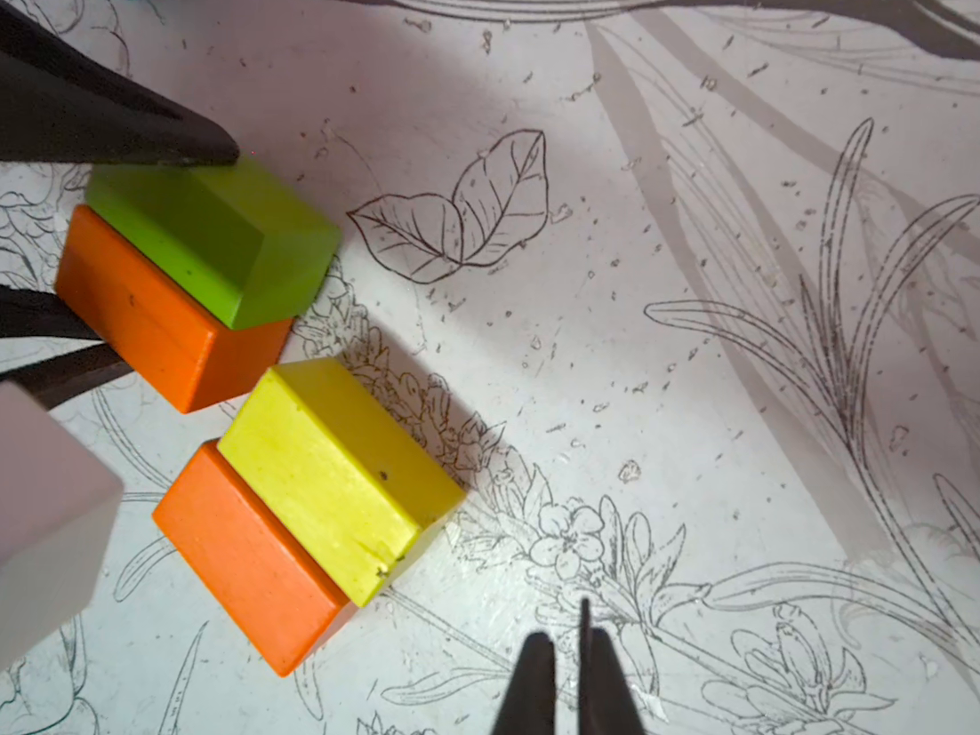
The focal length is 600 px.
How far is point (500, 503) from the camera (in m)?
0.181
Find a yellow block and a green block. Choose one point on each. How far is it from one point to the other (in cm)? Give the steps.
Yellow block: pixel (332, 464), depth ≈ 15.9 cm
Green block: pixel (219, 223), depth ≈ 16.0 cm
Difference across the image ≈ 6.7 cm
Depth difference = 16.0 − 15.9 = 0.1 cm
Distance = √(difference across the image² + depth difference²) = √(6.7² + 0.1²) = 6.7 cm
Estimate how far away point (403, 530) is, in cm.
15.5
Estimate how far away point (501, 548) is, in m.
0.181
